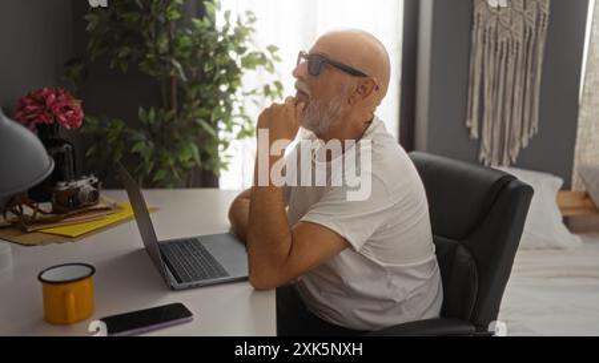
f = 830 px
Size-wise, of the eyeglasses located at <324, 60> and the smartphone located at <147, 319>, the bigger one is the eyeglasses.
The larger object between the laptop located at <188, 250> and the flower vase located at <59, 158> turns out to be the laptop.
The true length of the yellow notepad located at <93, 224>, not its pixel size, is 0.25 m.
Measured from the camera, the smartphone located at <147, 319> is 1.42 m away.
